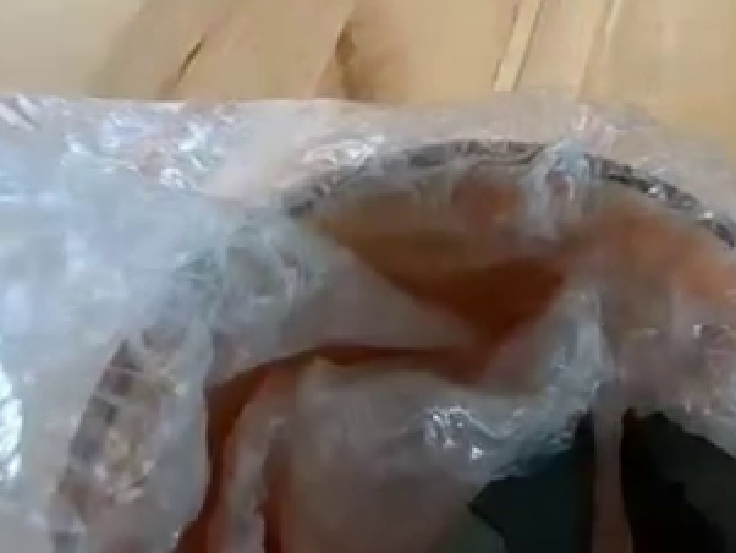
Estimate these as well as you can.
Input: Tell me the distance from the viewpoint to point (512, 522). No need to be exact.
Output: Estimated at 7 centimeters.
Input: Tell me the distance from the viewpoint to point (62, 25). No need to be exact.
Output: Estimated at 24 centimeters.
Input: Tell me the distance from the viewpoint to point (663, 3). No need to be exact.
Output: Estimated at 25 centimeters.
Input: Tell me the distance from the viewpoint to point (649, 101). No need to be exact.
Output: Estimated at 24 centimeters.
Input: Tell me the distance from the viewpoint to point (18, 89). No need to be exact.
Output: Estimated at 23 centimeters.
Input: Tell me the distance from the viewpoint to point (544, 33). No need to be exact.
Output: Estimated at 24 centimeters.
